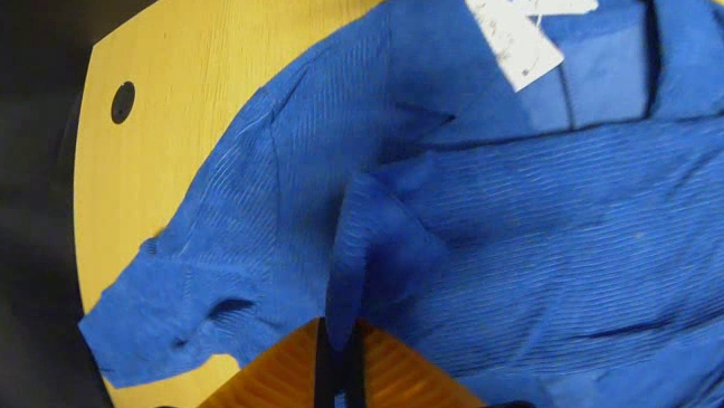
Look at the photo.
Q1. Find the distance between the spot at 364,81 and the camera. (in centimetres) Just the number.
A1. 20.8

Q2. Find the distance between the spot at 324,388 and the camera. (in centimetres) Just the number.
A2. 9.4

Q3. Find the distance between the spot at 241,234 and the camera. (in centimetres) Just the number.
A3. 24.4

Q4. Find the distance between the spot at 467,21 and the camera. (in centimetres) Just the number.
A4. 17.8

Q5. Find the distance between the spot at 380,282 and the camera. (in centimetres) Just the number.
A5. 17.9

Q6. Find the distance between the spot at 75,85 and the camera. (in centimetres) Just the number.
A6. 42.6

